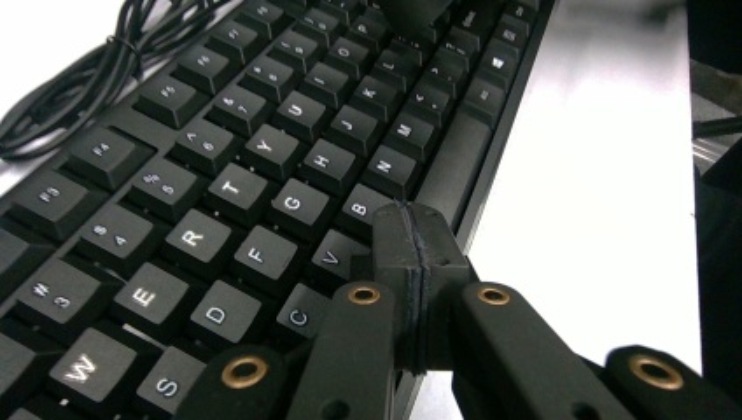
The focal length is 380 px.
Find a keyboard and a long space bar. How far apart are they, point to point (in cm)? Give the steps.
Keyboard: at (186, 224), depth ≈ 10.9 cm
Long space bar: at (447, 188), depth ≈ 13.2 cm
Difference across the image ≈ 8.0 cm
Depth difference = 13.2 − 10.9 = 2.3 cm
Total distance = √(difference across the image² + depth difference²) = √(8.0² + 2.3²) = 8.3 cm
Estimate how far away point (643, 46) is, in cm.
22.5
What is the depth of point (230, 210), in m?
0.114
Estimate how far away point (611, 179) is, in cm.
16.9
